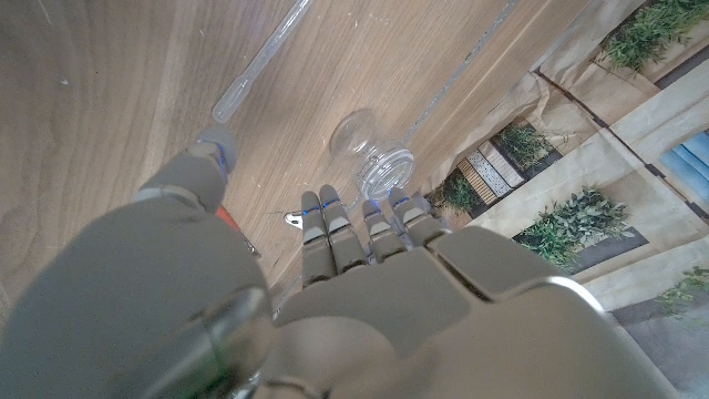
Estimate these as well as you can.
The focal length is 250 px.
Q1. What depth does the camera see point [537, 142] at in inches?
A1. 20.6 inches

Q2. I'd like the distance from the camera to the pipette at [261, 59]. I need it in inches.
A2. 7.8 inches

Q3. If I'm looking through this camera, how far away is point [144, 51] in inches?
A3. 6.2 inches

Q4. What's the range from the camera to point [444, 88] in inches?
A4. 15.4 inches

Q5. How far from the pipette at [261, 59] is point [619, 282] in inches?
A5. 26.2 inches

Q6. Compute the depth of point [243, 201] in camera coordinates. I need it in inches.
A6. 12.3 inches

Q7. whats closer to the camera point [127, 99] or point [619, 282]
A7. Point [127, 99]

